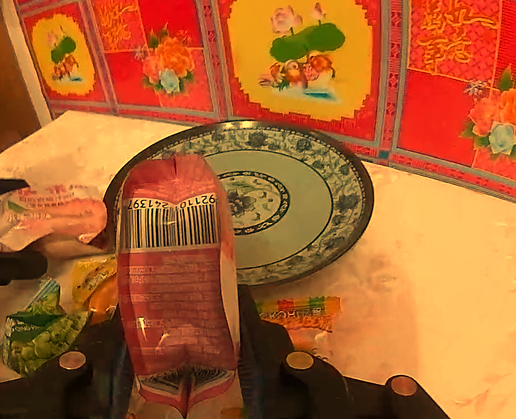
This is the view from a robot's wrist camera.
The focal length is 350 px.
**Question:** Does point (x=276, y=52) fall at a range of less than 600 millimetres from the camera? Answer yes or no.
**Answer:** yes

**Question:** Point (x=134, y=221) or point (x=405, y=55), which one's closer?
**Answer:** point (x=134, y=221)

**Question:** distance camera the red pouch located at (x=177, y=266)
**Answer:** 85 millimetres

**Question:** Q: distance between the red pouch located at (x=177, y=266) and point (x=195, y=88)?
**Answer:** 255 millimetres

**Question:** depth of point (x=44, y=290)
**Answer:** 146 millimetres

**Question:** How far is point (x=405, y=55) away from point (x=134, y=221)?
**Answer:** 213 millimetres

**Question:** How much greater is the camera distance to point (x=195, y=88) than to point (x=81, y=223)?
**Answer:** 125 millimetres

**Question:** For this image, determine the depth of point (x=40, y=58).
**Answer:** 361 millimetres

